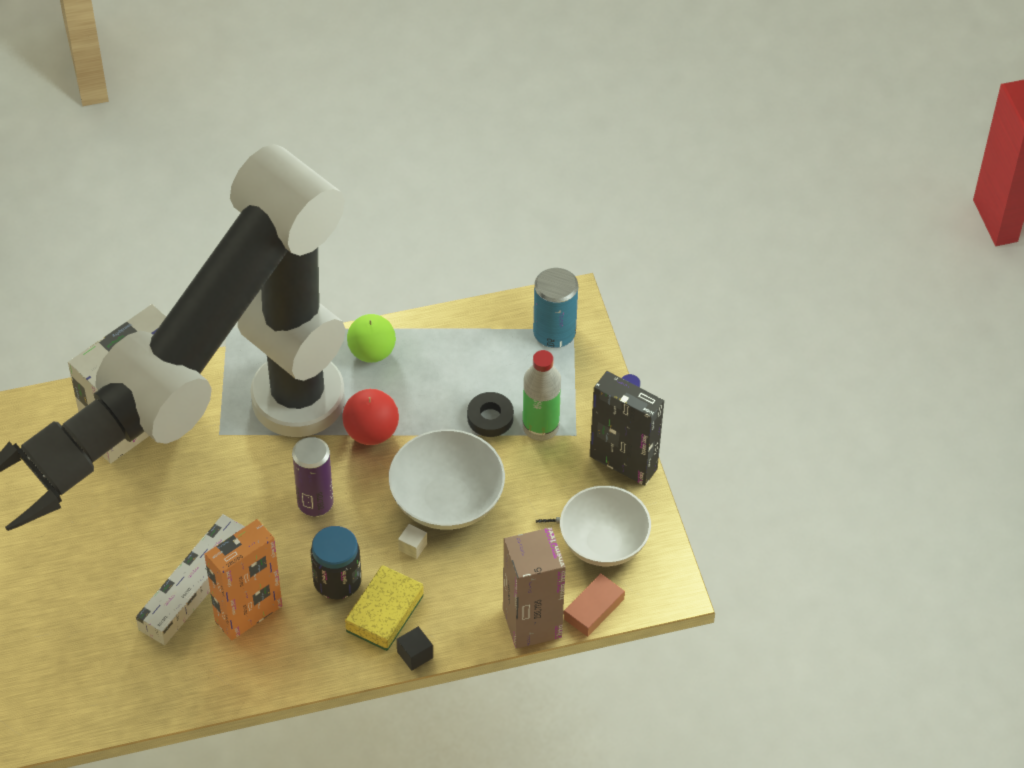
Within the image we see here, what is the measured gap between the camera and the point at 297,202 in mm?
3448

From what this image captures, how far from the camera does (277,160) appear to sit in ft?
11.437

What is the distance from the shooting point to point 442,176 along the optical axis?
4941 mm

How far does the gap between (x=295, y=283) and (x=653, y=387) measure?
1206mm

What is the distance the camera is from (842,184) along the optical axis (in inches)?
194.48

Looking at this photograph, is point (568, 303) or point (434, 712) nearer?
point (568, 303)

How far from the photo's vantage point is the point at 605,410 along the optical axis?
3.704m

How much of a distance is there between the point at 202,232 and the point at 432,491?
4.116 ft

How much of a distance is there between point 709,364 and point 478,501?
3.368ft

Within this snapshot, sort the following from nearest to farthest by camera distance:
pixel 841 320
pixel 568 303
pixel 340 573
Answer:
pixel 340 573 < pixel 568 303 < pixel 841 320

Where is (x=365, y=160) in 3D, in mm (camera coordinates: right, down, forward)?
(-282, -431, 4963)

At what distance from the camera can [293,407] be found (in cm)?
382.1

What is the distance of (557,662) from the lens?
4.313m

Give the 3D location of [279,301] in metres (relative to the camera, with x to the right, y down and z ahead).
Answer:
(-0.327, -0.116, 3.624)

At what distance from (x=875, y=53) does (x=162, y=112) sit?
1.420 meters

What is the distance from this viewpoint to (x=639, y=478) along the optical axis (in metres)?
3.783

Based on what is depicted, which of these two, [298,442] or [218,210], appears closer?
[298,442]
